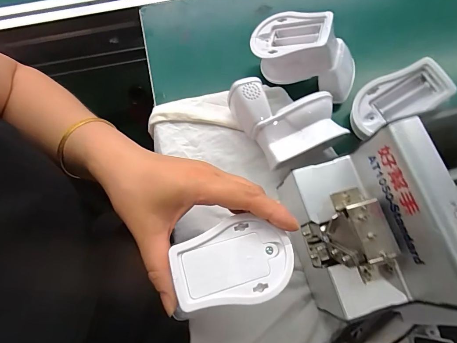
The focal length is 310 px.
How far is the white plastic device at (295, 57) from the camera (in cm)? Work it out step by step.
Opposite edges: (252, 53), (351, 53)
Actual span: about 11.2 cm
Span in the image = 351 - 252 = 99 px
Depth = focal length * actual span / span in the image = 310 * 11.2 / 99 = 35.1 cm
